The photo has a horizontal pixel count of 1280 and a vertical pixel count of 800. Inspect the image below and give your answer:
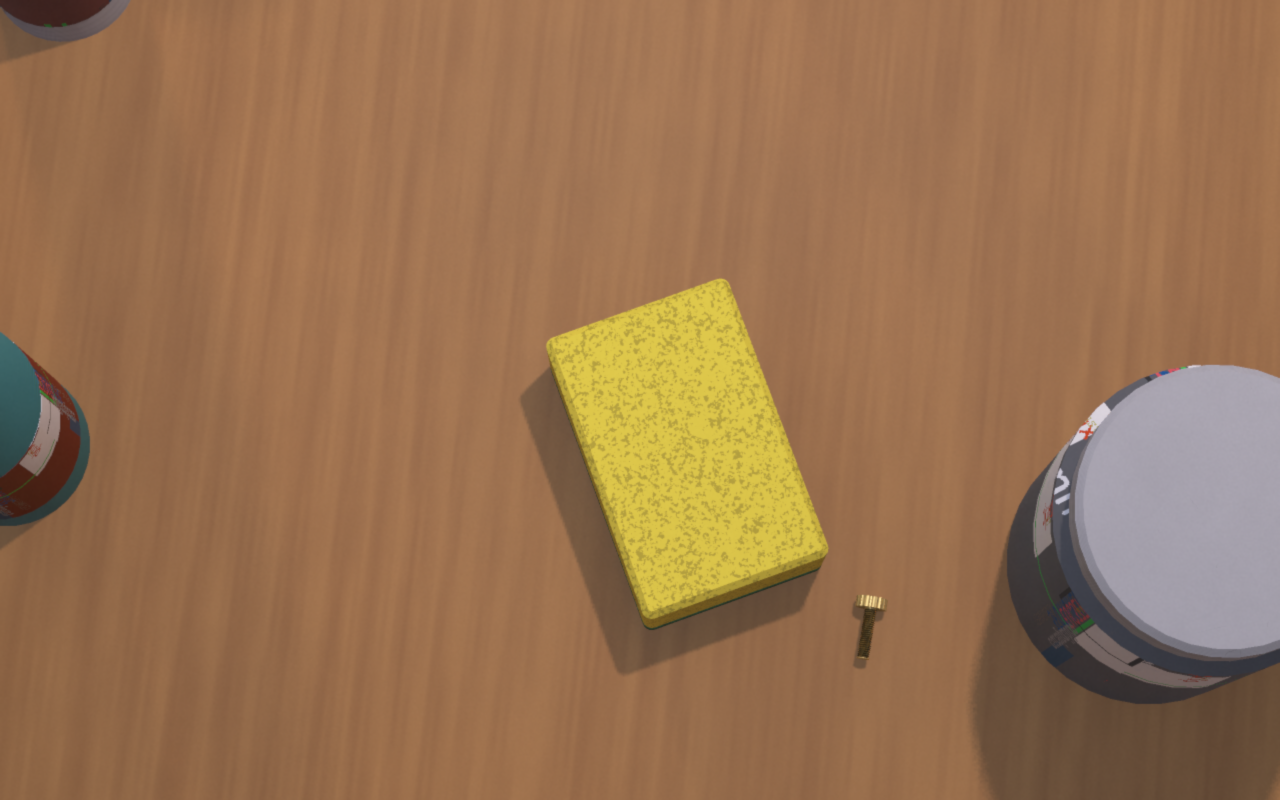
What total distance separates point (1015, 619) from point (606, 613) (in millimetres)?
125

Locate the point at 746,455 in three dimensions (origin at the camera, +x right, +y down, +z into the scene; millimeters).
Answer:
(32, 16, 829)

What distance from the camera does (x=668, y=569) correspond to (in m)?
0.82

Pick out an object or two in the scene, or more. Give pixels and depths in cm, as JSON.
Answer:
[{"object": "bolt", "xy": [868, 621], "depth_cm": 85.1}, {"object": "sponge", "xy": [686, 454], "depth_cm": 83.0}]

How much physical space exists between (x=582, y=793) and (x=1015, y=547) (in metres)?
0.15

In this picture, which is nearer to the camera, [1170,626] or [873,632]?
[1170,626]

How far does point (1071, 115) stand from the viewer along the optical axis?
885 millimetres

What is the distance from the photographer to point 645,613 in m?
0.82

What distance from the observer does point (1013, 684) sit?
2.799 ft

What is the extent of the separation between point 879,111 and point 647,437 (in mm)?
138

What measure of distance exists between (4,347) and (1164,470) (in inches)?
12.67

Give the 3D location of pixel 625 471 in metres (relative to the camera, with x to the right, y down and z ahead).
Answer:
(-0.004, 0.021, 0.829)

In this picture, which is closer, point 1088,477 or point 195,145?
point 1088,477

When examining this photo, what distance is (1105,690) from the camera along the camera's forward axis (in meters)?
0.83

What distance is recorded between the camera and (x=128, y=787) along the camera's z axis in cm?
85.0

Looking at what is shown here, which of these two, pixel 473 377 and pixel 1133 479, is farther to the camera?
pixel 473 377

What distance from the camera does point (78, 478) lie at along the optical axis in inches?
33.95

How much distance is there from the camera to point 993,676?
854 millimetres
